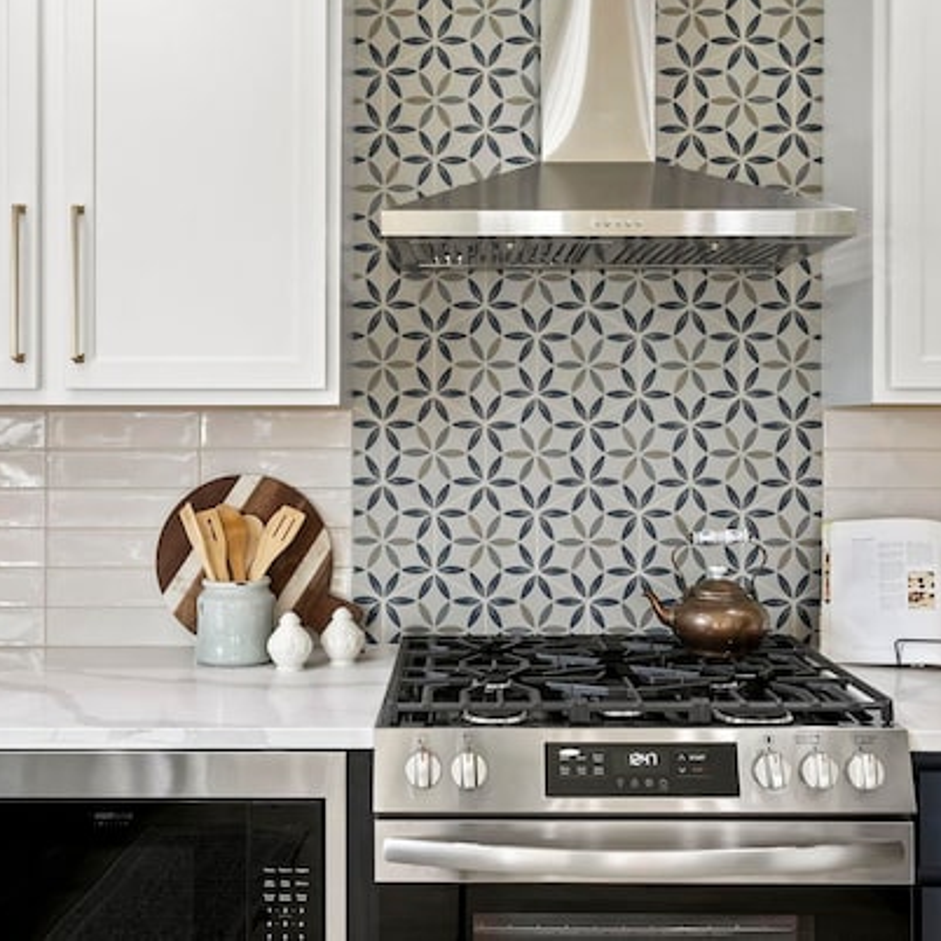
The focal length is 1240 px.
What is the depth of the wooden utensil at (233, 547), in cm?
244.5
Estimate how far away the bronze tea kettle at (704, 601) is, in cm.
223.0
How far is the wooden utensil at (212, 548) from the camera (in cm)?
237.8
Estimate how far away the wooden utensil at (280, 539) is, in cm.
242.4
